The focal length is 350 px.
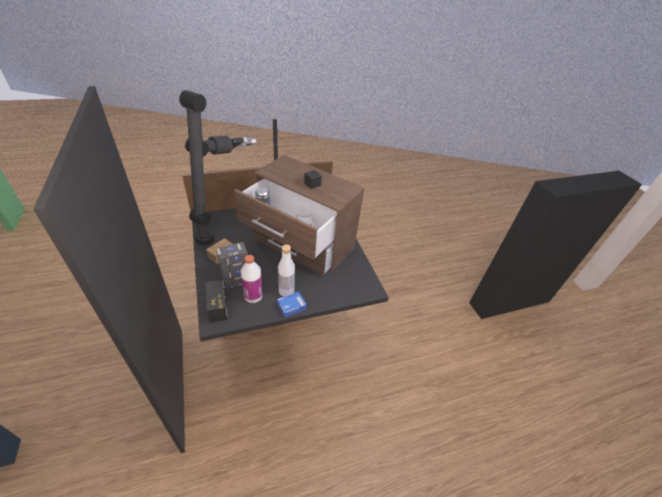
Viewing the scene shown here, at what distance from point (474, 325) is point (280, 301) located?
1705mm

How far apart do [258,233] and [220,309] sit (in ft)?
1.40

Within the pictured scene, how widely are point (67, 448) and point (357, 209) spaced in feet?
5.99

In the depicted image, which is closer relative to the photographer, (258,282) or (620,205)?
(258,282)

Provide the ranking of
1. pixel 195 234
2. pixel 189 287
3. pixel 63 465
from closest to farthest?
pixel 195 234
pixel 63 465
pixel 189 287

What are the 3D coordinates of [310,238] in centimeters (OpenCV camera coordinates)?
(-7.1, -3.3, 123.8)

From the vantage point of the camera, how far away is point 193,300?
2.45 metres

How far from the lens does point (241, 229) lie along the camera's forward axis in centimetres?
163.4

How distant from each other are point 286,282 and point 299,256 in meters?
0.19

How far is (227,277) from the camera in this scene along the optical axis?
1334 millimetres

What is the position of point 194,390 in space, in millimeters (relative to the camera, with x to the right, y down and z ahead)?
(-769, 797, 1993)

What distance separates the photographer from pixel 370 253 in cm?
294.3

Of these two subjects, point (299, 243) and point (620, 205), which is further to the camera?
point (620, 205)

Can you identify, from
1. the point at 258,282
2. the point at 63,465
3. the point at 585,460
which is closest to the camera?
the point at 258,282

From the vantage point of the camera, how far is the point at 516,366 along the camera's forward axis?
2.27 m

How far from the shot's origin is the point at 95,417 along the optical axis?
185.1cm

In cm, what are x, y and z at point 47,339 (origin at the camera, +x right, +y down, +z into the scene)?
(-171.6, 54.9, 214.9)

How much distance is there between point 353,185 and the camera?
4.596ft

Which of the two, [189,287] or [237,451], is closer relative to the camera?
[237,451]

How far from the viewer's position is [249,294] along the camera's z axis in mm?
1303

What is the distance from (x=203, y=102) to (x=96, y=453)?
1.74 m

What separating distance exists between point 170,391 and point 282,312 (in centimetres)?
80.2

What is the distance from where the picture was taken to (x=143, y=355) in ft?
4.29
